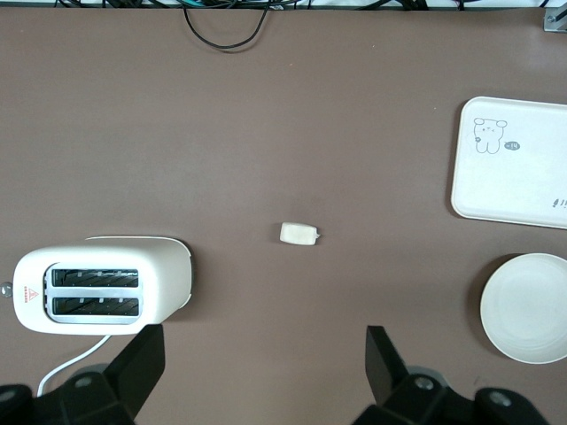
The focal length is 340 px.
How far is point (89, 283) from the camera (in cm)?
50.7
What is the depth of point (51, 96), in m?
0.644
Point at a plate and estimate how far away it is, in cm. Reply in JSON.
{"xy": [524, 294], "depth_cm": 62.5}
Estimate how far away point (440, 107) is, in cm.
62.7
